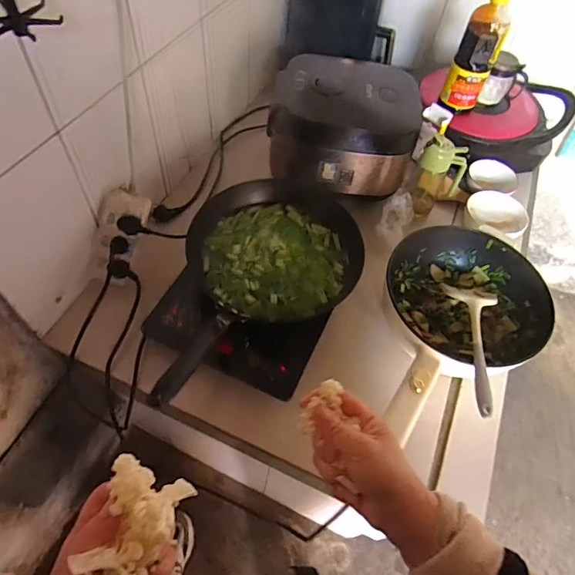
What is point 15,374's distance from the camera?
748 millimetres

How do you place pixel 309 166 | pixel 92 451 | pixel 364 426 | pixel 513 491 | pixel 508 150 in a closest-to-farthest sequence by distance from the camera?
pixel 364 426
pixel 309 166
pixel 508 150
pixel 92 451
pixel 513 491

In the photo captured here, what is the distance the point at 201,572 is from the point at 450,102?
1344 millimetres

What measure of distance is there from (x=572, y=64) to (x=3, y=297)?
1.45 meters

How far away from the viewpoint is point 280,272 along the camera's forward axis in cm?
75.2

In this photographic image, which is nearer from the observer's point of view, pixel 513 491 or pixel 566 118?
pixel 566 118

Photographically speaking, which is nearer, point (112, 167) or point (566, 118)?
point (112, 167)

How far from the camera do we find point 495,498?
1.28 m

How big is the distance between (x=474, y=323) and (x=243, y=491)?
862mm

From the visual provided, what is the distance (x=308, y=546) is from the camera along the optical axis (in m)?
1.17

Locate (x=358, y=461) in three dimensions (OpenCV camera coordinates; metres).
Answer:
(0.062, 0.151, 0.376)

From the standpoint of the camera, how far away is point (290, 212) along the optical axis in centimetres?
82.8

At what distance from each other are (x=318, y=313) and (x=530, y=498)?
1050mm

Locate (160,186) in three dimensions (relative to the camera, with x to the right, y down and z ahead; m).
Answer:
(-0.269, -0.215, 0.916)

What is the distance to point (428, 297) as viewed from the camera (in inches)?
30.94

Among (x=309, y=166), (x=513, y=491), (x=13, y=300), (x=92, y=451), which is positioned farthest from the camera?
(x=513, y=491)

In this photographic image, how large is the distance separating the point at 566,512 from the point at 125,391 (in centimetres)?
130.7

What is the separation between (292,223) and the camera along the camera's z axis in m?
0.82

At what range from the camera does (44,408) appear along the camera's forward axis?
2.766ft

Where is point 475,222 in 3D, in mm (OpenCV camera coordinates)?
(405, -140, 928)

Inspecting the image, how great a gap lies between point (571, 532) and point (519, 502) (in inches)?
5.74

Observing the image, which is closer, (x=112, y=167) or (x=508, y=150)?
(x=112, y=167)

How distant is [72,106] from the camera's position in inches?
24.17
